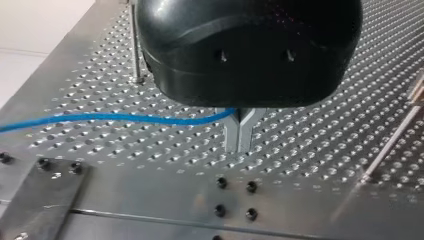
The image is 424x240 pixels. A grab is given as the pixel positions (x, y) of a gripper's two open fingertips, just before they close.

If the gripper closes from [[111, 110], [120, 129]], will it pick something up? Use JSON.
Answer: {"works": true}

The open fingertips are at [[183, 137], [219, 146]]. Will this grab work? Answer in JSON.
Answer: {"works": true}

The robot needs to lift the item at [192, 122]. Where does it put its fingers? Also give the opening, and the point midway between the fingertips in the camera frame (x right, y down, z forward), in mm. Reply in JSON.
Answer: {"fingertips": [[141, 131], [154, 114]], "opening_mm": 33, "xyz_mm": [-77, -8, 350]}

